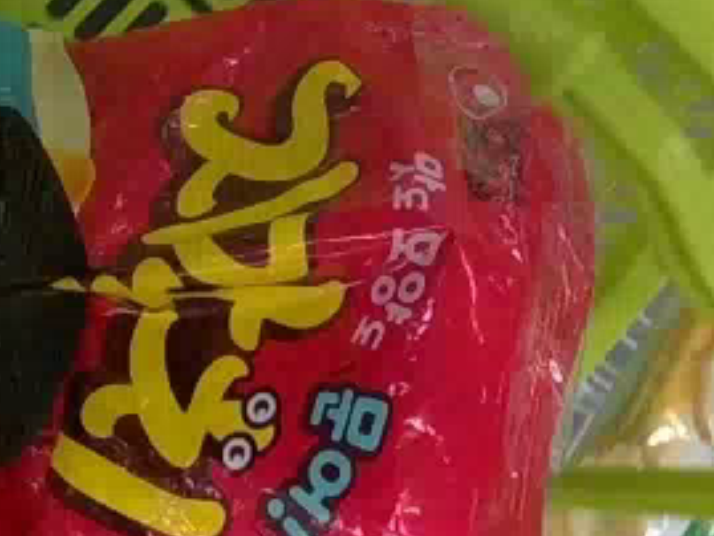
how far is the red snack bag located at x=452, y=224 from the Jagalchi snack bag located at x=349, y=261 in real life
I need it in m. 0.019 m
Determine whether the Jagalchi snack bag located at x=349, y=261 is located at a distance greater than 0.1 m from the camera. Yes
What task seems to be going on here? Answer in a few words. Handling a packaged snack
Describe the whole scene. A shiny red plastic snack bag with big yellow Korean lettering fills most of the view, turned so its text isn't upright. Bright green plastic surrounds it at the top and right, and a dark rounded shape comes in from the left. Some shiny, blurry packaging is visible at the lower right.
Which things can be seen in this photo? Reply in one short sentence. A red snack bag with Korean lettering, bright green plastic, a dark rounded shape at the left edge, and some shiny packaging at the lower right.
